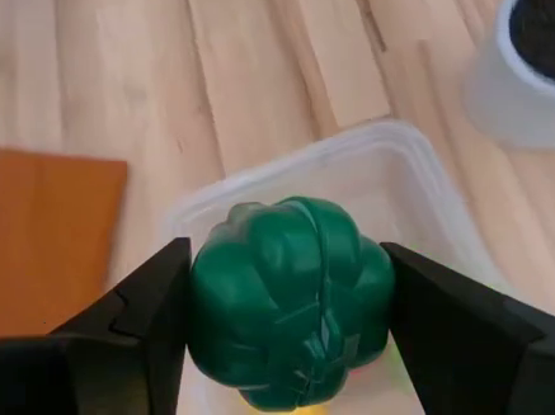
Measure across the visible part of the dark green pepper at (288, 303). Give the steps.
Actual size ≈ 4.2 cm
Opposite edges: (192, 300), (390, 307)
Size in the image = √((390 − 192)² + (307 − 300)²) = 198 px
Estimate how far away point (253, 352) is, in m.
0.08
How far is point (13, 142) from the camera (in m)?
0.38
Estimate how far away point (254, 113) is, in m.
0.33
